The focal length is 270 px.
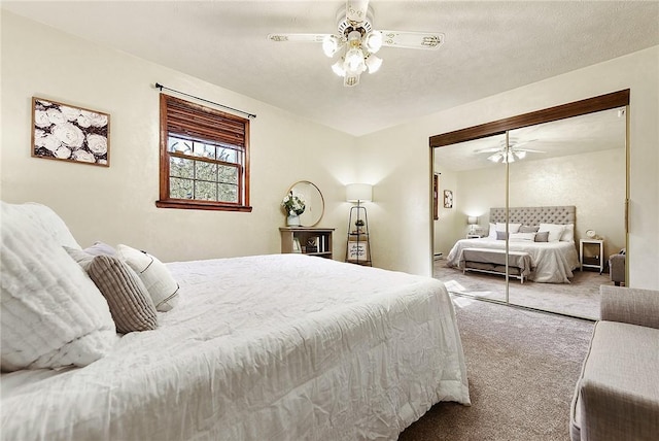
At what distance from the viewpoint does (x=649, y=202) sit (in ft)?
7.97

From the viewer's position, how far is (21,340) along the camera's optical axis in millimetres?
616

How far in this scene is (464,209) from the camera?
372 cm

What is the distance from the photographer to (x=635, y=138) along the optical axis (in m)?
2.49

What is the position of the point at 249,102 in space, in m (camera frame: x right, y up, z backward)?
(-1.03, 1.52, -3.43)

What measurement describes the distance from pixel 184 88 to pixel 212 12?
112cm

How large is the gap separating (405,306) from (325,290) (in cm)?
40

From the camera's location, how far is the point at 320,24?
2.12m

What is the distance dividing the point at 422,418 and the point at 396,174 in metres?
3.50

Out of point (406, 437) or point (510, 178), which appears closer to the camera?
point (406, 437)

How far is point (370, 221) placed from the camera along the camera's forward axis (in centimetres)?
480

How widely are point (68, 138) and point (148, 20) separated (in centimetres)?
119

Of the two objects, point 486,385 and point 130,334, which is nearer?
point 130,334

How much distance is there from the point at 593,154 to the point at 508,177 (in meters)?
0.77

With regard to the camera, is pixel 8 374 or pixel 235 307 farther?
pixel 235 307

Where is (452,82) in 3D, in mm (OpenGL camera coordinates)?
(1387, 1549, -3000)

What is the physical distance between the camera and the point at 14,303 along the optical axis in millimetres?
604

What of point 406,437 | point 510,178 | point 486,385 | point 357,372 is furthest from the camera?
point 510,178

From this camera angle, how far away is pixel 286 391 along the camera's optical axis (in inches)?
33.4

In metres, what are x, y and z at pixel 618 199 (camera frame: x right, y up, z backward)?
(2.86, 0.21, -2.63)

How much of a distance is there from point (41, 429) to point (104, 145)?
264 centimetres

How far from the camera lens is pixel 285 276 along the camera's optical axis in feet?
5.70

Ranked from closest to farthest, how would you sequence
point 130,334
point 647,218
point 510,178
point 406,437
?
point 130,334, point 406,437, point 647,218, point 510,178
